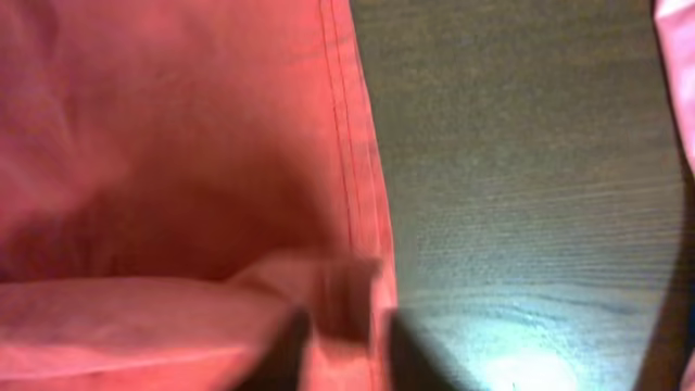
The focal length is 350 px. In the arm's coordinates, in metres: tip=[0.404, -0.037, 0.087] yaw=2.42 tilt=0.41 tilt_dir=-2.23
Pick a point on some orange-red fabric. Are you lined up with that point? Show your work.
Orange-red fabric: at (193, 211)
Going straight down, the gripper lands at: (349, 255)
Offset right in the image ≈ -0.088 m
Offset up in the image ≈ 0.023 m
Image right, in the arm's axes = (cos(yaw), sin(yaw)) = (cos(2.42), sin(2.42)) = (-0.751, 0.661)
Image up, in the arm's axes = (-sin(yaw), cos(yaw)) = (-0.661, -0.751)
Move = offset right × image right + offset up × image up = -0.088 × (-0.751, 0.661) + 0.023 × (-0.661, -0.751) = (0.051, -0.075) m
Target = tip + move = (0.404, -0.037) + (0.051, -0.075) = (0.455, -0.112) m
Length of the move = √(0.051² + (-0.075)²) = 0.091 m
Lined up (within 0.02 m)? 0.091 ≥ 0.02, so no
